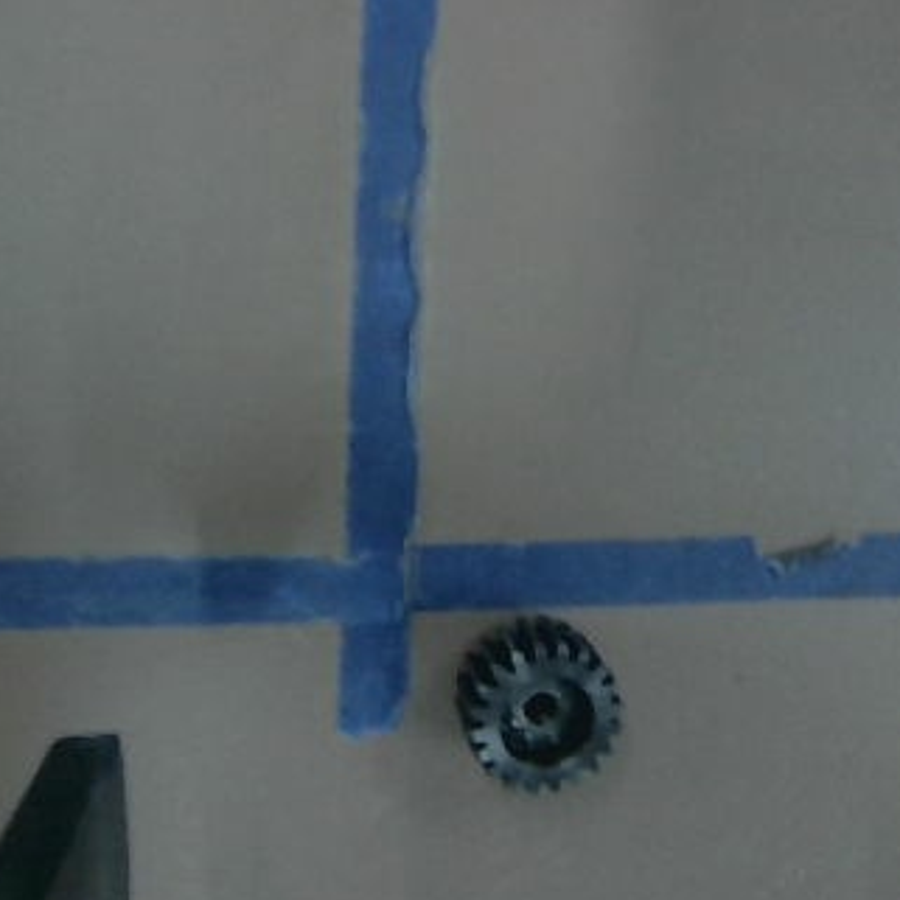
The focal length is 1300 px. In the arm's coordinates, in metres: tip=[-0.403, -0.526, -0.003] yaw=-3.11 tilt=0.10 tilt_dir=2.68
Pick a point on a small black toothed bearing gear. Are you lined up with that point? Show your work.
Small black toothed bearing gear: at (536, 699)
Spot straight below the gripper: (510, 752)
Gap right in the picture ≈ 0.003 m
Gap up in the picture ≈ 0.006 m
Picture right, in the arm's axes = (cos(yaw), sin(yaw)) = (cos(-3.11), sin(-3.11)) = (-1.000, -0.032)
Picture up, in the arm's axes = (-sin(yaw), cos(yaw)) = (0.032, -1.000)
Move = gap right · picture right + gap up · picture up = 0.003 · (-1.000, -0.032) + 0.006 · (0.032, -1.000) = (-0.003, -0.006) m
New position = tip + move = (-0.403, -0.526) + (-0.003, -0.006) = (-0.406, -0.532) m
Length of the move = √((-0.003)² + (-0.006)²) = 0.007 m
Lined up (within 0.02 m)? 0.007 < 0.02, so yes
